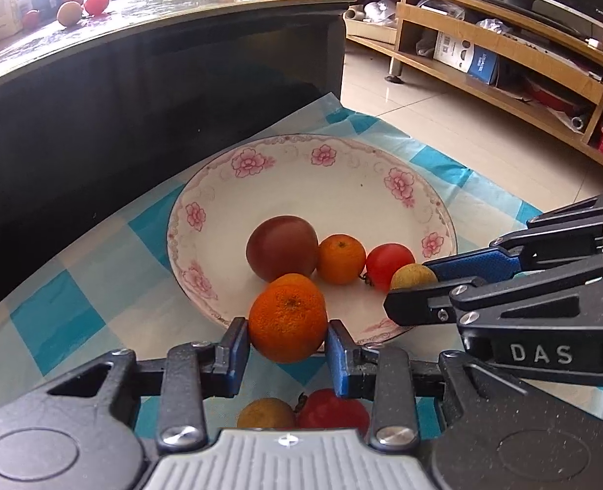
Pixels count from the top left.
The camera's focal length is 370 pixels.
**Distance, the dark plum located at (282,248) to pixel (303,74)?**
~8.2 inches

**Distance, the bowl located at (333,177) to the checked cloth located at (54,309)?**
~8.9 inches

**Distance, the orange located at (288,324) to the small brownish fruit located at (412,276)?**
~2.6 inches

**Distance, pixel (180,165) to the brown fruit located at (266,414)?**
~8.2 inches

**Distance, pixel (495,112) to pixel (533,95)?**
~6.6 inches

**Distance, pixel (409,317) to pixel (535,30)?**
~41.3 inches

